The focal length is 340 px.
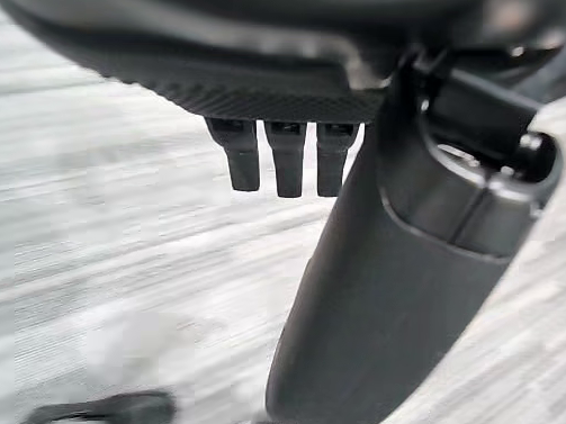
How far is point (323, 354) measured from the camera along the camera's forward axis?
0.073 m

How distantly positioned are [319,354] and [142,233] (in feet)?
1.806

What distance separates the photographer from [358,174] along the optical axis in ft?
0.200

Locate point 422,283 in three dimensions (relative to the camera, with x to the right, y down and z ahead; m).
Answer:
(0.025, 0.013, 0.057)

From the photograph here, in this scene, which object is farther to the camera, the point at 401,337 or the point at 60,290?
the point at 60,290

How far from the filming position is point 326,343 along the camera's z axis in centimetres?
7.2

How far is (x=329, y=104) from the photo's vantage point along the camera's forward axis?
6.7 cm

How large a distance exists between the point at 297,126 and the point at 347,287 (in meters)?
0.070

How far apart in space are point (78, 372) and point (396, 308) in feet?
1.921

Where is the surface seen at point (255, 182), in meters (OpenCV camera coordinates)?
(-0.012, -0.013, 0.160)

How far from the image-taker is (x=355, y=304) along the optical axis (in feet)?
0.211

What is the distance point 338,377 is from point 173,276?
21.03 inches

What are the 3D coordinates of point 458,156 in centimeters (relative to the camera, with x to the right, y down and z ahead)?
(2.7, -0.8, 5.0)

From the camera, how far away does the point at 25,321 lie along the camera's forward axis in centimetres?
51.2

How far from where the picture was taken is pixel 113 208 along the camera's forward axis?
573 millimetres

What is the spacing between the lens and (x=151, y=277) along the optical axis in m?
0.563

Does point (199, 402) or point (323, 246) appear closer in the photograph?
point (323, 246)

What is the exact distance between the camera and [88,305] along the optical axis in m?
0.537

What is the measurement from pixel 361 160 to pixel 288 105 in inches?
0.79

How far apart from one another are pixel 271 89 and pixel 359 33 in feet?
0.066
